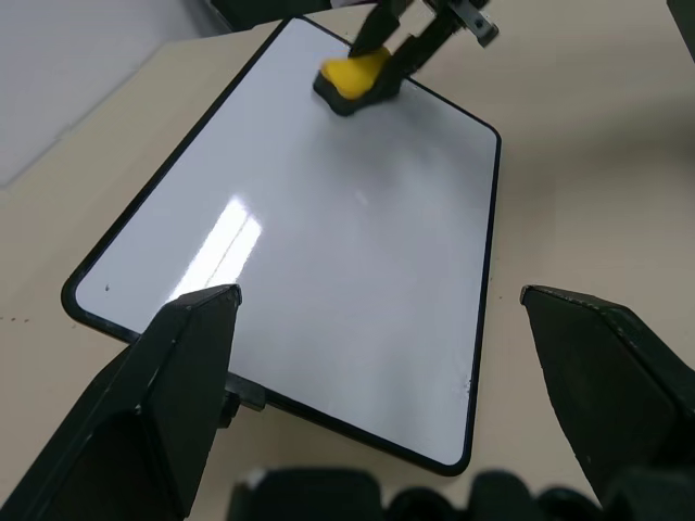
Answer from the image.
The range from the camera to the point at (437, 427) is 18 cm.
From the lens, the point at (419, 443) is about 18 cm away.
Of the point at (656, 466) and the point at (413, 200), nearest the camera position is the point at (656, 466).
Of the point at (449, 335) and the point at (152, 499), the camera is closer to the point at (152, 499).
